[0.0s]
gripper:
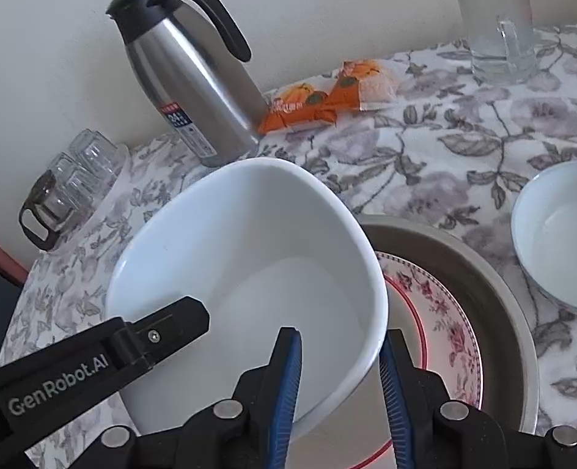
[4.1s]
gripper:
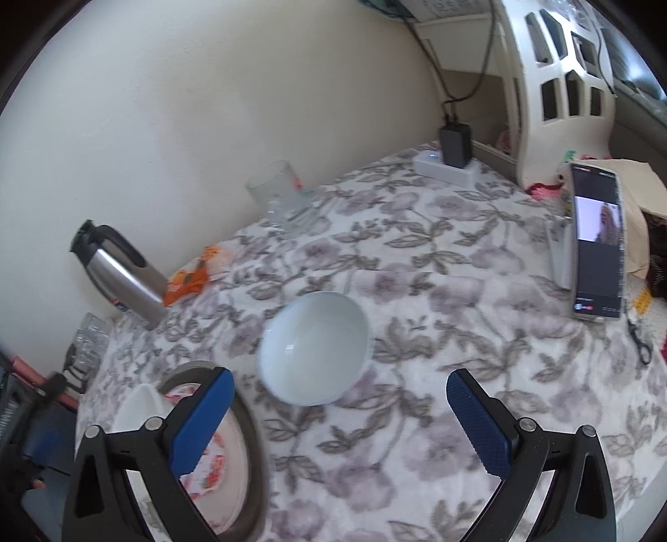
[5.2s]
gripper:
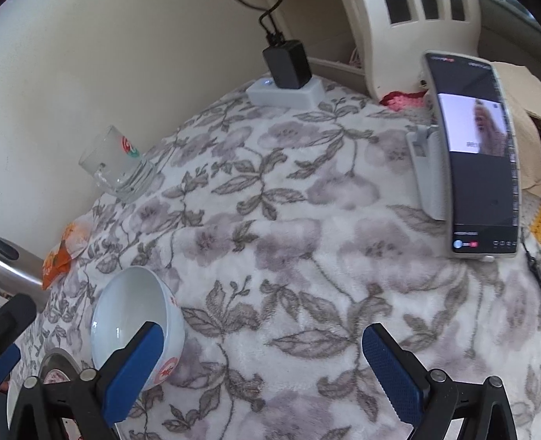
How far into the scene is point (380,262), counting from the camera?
167mm.
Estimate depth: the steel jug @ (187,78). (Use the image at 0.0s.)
416mm.
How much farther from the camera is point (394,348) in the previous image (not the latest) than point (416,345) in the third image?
122mm.
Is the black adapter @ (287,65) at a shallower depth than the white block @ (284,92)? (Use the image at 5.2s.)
Yes.
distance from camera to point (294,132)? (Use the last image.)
285mm.
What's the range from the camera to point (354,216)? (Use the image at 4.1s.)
395mm.
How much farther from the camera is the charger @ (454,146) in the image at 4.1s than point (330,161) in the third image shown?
66mm.
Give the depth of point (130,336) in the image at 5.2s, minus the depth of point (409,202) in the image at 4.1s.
-181mm.
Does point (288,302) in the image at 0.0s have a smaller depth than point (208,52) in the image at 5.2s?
Yes.
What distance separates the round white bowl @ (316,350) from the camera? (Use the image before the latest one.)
260mm.
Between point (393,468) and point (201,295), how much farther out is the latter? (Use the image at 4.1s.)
247mm.
